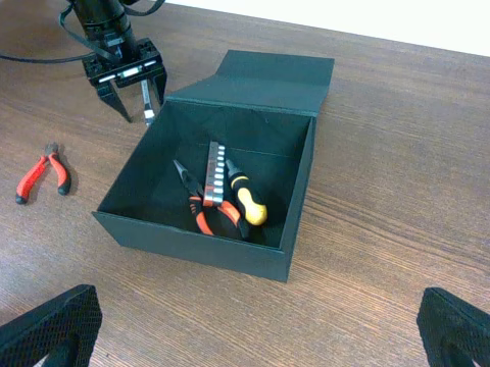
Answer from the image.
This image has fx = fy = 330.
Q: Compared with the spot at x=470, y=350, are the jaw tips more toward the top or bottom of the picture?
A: The jaw tips are nearer the top of the picture than the spot at x=470, y=350.
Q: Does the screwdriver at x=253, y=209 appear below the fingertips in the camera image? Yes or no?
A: No.
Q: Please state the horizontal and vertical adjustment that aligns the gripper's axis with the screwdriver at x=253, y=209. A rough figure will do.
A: Move the gripper 1 cm to the left and 12 cm down.
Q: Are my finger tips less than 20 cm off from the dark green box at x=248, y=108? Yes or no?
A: No
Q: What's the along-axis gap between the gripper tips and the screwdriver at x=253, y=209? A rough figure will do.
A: About 27 cm, forward only.
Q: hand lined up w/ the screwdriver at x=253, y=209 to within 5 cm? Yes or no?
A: No
